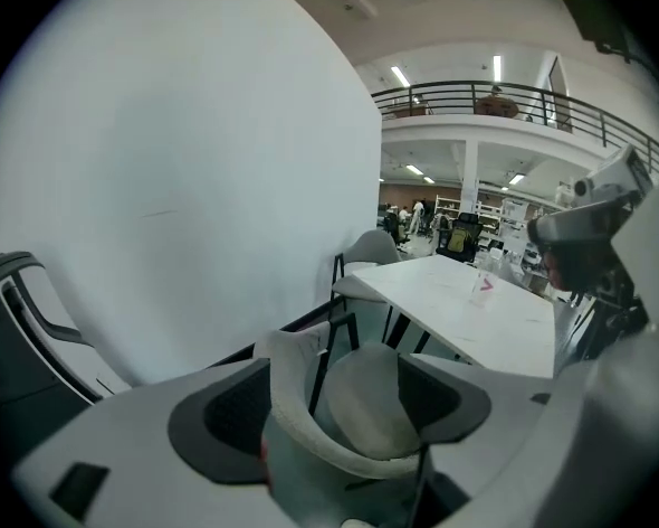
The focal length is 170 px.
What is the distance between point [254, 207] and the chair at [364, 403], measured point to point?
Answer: Looks like 1.040 metres.
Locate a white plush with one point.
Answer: I can't see the white plush here.
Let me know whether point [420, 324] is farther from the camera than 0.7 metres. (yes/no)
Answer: no
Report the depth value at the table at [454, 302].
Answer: It's about 0.454 metres away.
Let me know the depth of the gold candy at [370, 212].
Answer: This photo doesn't show any gold candy.
